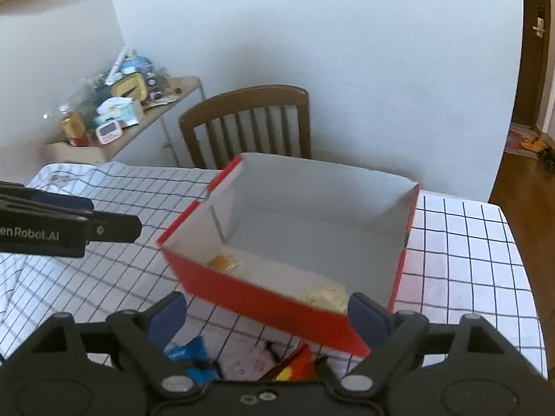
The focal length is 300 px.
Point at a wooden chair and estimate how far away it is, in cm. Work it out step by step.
Pixel: (255, 124)
Endpoints: (181, 134), (310, 119)
Span in pixels = √((310 - 181)² + (134 - 119)²) = 130 px
Actual span ≈ 45.2 cm
Distance from the camera = focal length × actual span / span in pixels = 300 × 45.2 / 130 = 104.3 cm
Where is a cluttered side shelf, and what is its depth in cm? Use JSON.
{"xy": [124, 107], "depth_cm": 87.7}
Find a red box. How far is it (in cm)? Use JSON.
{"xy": [259, 303], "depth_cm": 32.0}
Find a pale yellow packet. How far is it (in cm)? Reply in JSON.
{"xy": [328, 297], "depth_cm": 34.1}
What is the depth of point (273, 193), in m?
0.505
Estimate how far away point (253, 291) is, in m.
0.304
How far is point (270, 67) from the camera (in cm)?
106.4
